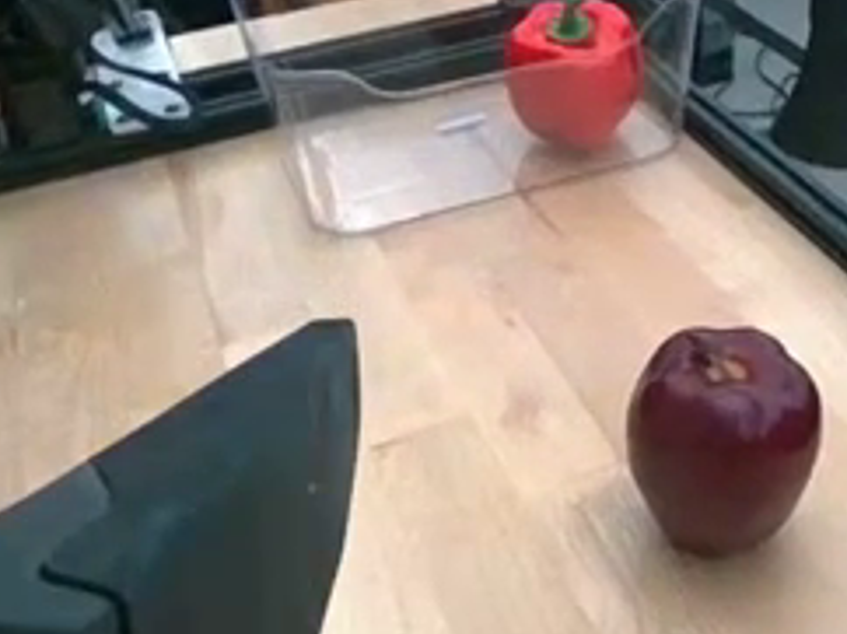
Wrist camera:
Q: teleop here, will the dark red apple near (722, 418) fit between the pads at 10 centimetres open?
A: yes
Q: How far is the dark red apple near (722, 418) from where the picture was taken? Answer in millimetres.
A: Roughly 390 millimetres from the viewpoint.
